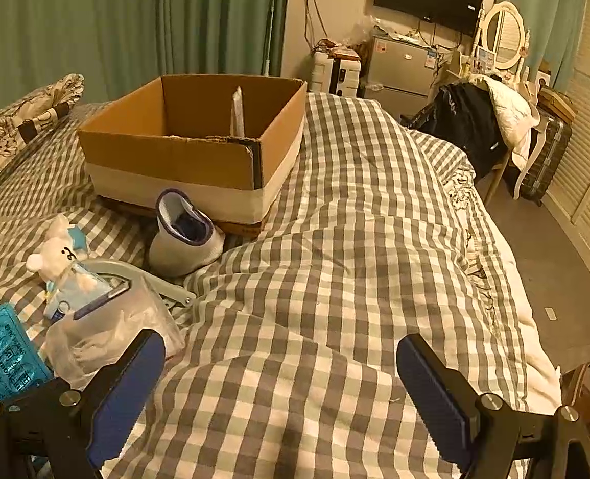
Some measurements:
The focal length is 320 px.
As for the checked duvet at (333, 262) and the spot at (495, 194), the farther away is the spot at (495, 194).
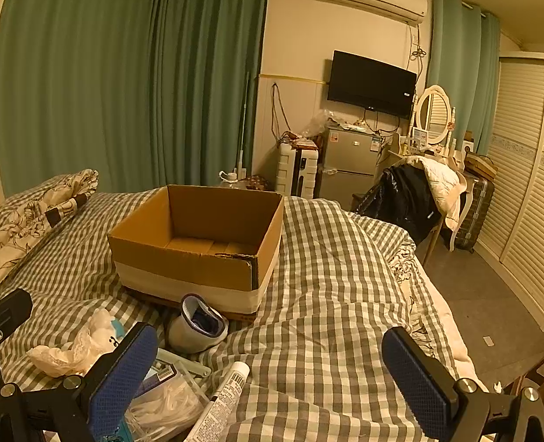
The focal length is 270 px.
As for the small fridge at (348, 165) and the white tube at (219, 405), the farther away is the small fridge.
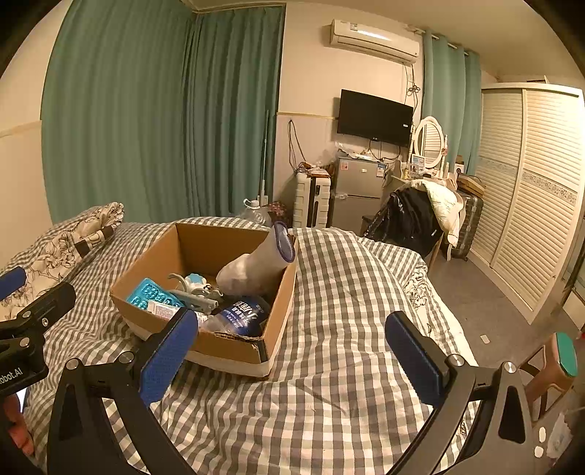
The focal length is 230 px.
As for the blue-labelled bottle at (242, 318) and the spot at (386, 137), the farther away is the spot at (386, 137).
